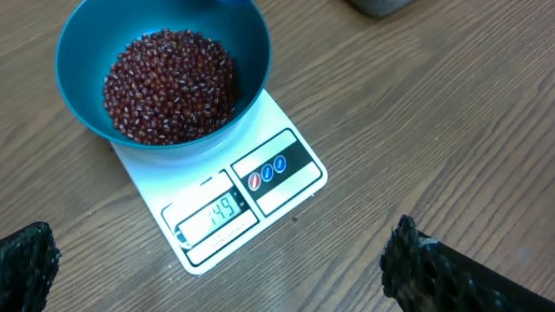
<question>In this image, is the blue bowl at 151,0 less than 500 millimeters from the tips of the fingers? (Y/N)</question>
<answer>Y</answer>
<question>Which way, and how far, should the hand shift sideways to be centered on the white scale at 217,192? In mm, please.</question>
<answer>left: 8</answer>
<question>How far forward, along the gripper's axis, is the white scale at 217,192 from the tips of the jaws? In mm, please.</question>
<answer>178</answer>
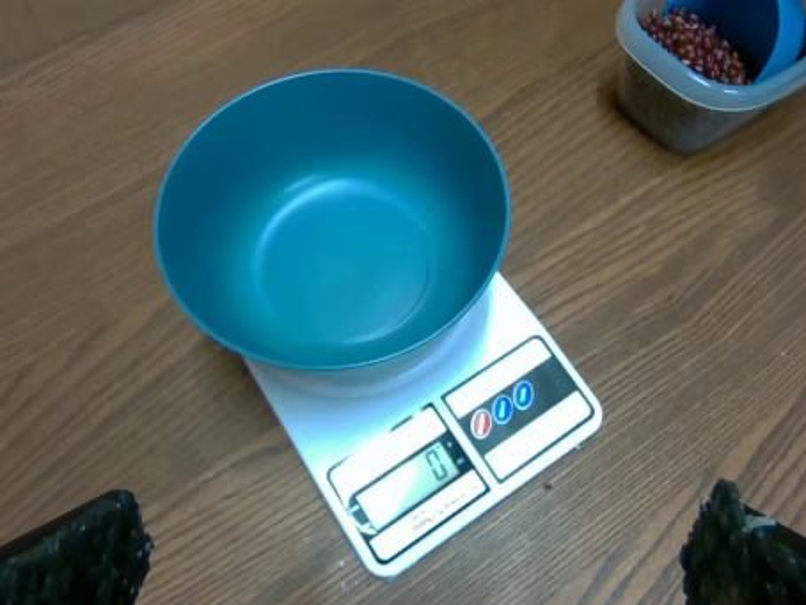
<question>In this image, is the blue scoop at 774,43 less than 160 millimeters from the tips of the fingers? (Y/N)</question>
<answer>N</answer>
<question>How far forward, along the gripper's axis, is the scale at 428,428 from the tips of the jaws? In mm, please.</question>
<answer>183</answer>
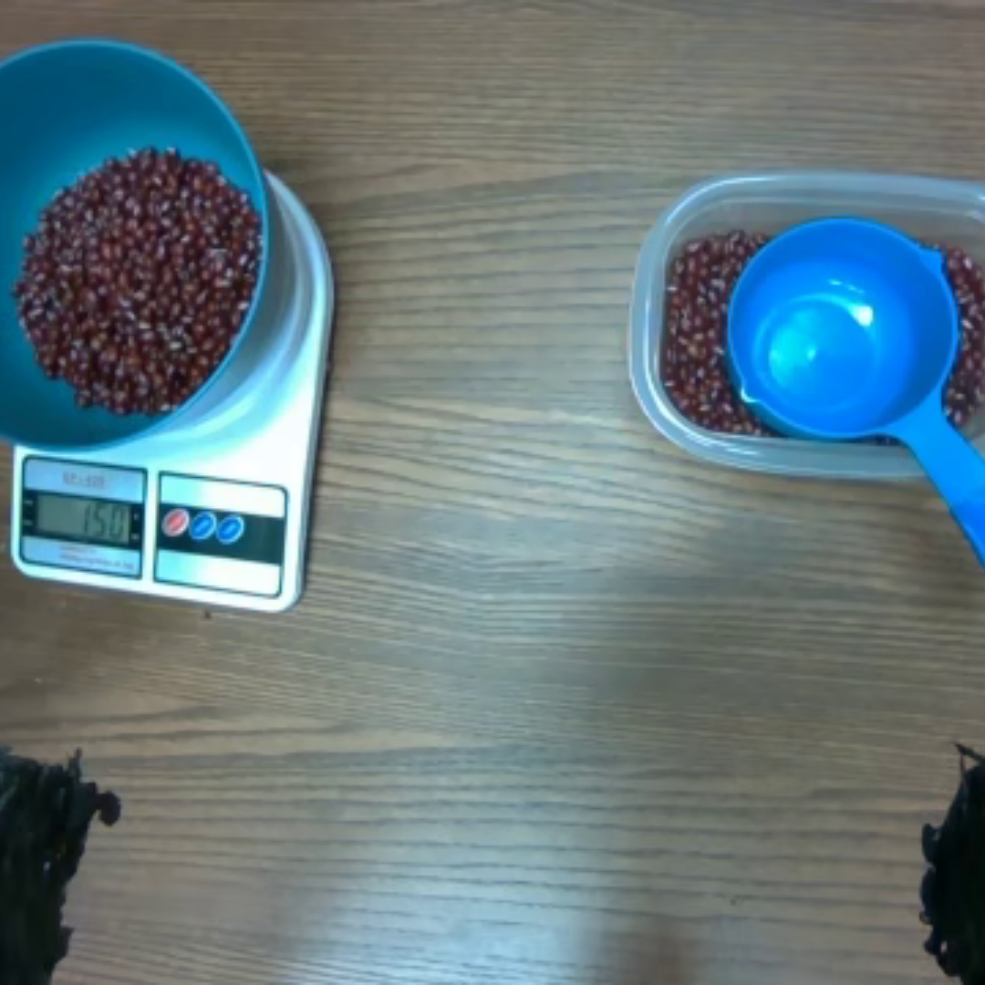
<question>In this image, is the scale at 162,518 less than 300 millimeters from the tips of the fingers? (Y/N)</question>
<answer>N</answer>
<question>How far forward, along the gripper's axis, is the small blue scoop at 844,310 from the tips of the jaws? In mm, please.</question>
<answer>316</answer>
